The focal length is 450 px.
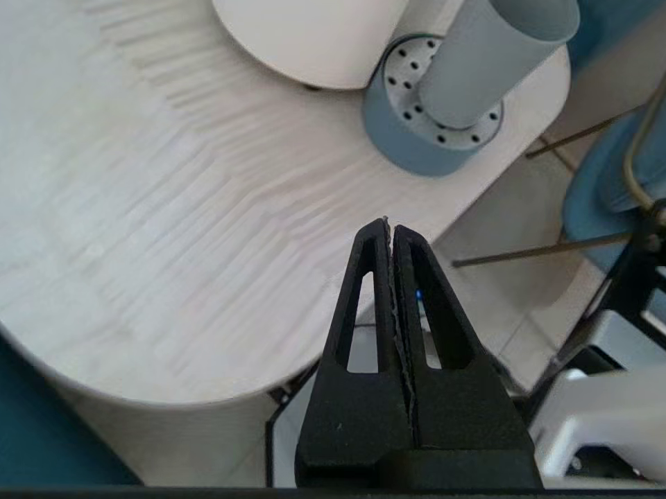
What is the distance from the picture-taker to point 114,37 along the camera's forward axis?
403 millimetres

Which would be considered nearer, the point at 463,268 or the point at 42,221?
the point at 42,221

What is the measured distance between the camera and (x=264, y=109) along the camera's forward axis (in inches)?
16.35

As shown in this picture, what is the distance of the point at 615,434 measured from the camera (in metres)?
0.370

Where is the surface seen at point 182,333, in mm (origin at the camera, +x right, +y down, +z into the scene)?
(-110, 61, 333)

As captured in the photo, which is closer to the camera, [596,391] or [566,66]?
[596,391]

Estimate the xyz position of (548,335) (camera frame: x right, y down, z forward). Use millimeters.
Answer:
(628, 251, 1290)

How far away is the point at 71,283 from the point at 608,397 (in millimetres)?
447

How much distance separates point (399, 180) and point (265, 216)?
13.2 centimetres

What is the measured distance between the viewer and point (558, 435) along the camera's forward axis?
41.4cm

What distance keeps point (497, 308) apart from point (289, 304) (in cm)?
104.7

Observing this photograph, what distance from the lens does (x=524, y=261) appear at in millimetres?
1346

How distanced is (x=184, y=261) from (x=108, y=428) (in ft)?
2.382

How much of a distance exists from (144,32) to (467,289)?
41.82 inches

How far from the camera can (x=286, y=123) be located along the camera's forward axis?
41.6 centimetres

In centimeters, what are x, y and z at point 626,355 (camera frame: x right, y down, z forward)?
(31.4, 11.4, 46.9)

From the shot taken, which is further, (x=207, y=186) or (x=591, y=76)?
(x=591, y=76)

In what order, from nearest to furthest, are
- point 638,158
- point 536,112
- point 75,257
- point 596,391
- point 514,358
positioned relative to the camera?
point 75,257 → point 596,391 → point 536,112 → point 638,158 → point 514,358

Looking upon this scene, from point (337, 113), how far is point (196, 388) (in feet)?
0.902

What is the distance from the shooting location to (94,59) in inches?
15.37

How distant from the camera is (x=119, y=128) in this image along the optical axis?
1.230 ft

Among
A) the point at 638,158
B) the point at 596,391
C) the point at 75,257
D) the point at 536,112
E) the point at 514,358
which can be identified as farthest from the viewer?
the point at 514,358

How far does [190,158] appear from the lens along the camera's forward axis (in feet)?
1.252
